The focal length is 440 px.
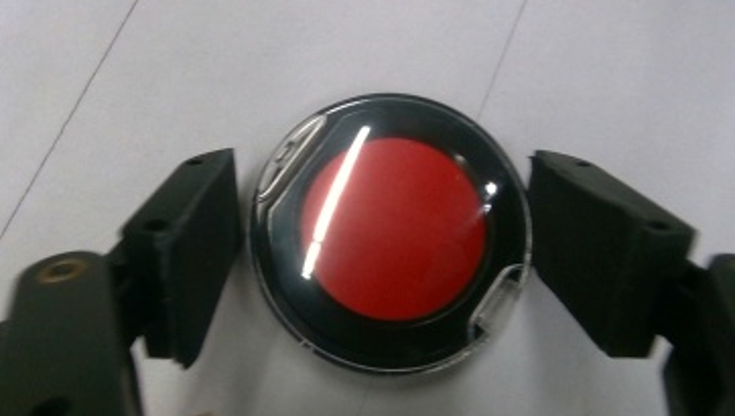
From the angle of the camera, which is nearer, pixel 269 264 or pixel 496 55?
pixel 269 264

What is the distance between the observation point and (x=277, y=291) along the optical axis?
9.4 cm

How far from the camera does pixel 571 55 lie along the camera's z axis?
0.392 feet

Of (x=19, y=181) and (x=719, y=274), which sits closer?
(x=719, y=274)

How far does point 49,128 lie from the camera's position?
0.350ft

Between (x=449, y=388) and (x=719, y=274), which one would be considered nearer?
(x=719, y=274)

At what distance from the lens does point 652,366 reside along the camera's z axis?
0.343 feet

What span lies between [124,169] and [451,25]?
0.301 ft

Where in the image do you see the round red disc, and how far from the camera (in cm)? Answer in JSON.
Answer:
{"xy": [390, 228], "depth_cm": 9.9}

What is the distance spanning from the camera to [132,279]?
0.07m

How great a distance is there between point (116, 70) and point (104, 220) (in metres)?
0.04

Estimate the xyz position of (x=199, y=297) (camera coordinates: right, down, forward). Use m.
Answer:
(-0.030, 0.016, 0.078)

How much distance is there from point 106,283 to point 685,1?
0.16 m

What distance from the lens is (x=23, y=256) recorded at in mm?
100

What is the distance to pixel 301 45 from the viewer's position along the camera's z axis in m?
0.12

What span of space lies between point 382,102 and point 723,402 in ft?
0.26

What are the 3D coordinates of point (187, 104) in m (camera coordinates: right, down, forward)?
(-0.045, -0.026, 0.110)

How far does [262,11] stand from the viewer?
116 millimetres
